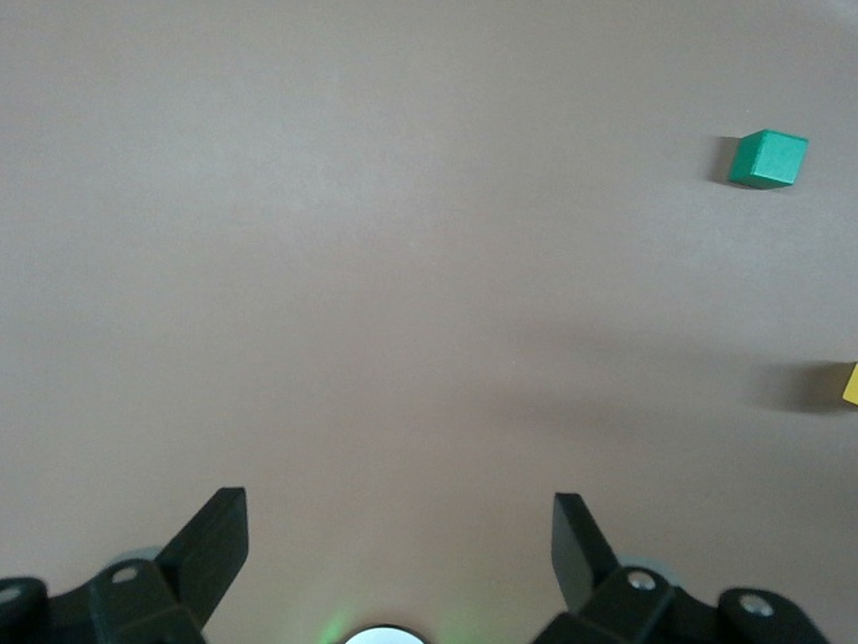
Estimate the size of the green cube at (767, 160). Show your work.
Physical span ≈ 6.2 cm
Opposite edges: (761, 189), (775, 131)
Apparent span = √((775 − 761)² + (189 − 131)²) = 60 px
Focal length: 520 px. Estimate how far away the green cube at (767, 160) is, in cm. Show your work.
Depth = focal length × physical span / apparent span = 520 × 6.2 / 60 = 53.7 cm
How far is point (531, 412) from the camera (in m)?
0.66
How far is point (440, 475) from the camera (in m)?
0.68
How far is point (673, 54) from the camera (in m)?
0.59
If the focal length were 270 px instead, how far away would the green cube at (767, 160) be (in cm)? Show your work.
Depth = focal length × physical span / apparent span = 270 × 6.2 / 60 = 27.9 cm
